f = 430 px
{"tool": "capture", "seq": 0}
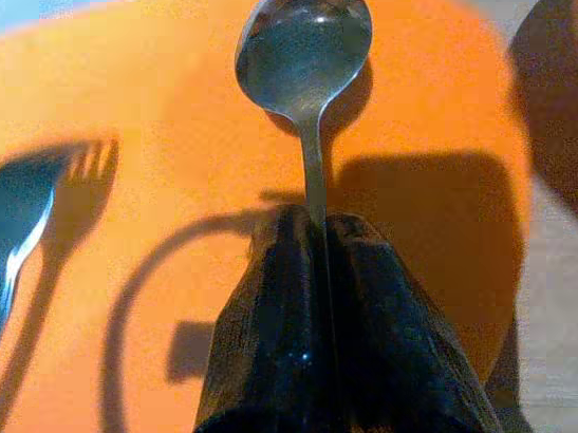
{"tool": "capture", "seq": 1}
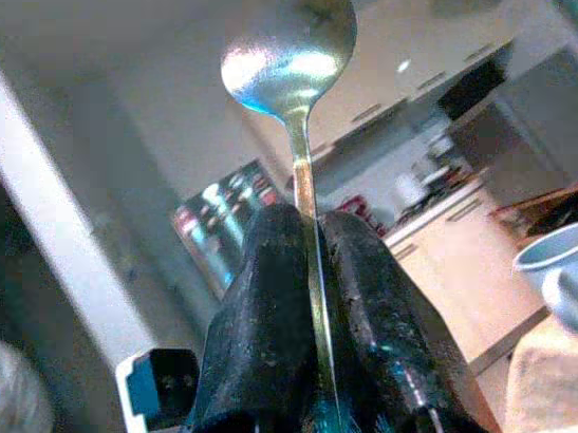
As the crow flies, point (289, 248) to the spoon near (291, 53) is 0.069 m.
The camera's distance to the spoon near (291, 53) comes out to 0.122 m.
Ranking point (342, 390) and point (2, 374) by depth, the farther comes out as point (2, 374).
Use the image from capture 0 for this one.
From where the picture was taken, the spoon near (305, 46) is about 0.118 m away.
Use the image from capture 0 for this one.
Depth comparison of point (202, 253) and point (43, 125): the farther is point (43, 125).
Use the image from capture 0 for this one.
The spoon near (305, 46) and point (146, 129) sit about 0.070 m from each other.
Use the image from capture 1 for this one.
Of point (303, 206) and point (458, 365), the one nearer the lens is point (458, 365).
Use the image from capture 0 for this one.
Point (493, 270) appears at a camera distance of 0.108 m.
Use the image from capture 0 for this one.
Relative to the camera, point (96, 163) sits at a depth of 0.148 m.
